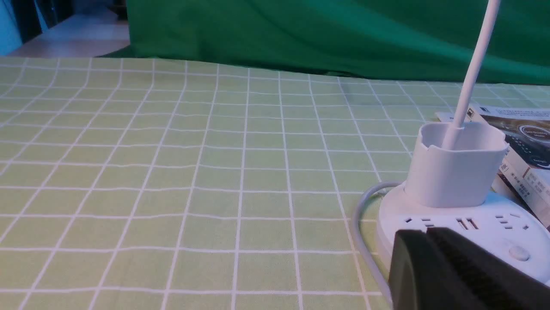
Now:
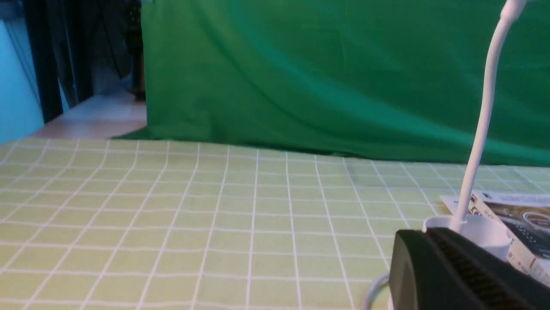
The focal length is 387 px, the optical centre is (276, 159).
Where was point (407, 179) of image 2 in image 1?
[403, 97]
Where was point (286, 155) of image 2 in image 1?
[278, 74]
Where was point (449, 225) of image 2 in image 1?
[446, 131]
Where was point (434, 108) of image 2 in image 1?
[436, 21]
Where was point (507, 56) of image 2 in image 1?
out of view
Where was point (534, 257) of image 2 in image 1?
[528, 167]
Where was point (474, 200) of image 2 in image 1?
[471, 114]
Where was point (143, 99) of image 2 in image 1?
[125, 15]
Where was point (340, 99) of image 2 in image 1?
[336, 12]
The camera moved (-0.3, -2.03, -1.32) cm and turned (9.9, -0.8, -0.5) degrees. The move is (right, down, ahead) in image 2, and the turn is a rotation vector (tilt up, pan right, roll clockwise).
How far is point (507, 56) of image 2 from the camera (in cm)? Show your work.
Same point in image 1: out of view, so can't triangulate
Depth ≈ 59.7 cm
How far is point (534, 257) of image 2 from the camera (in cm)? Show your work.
Same point in image 1: (528, 167)
Lens distortion: small
With the camera's turn undone = (528, 167) rotated by (-9.9, 0.8, 0.5) degrees = (540, 238)
Parallax in y = 238 - 257 = -19 px
Pixels from centre = 238 - 159 = 79 px
Depth = (focal length · move down - pixels from centre · move ahead) / parallax = (387 · (-2.03) - 79 · (-1.32)) / (-19) = (-785.61 - (-104.28)) / (-19) = -681.33 / (-19) = 35.9 cm
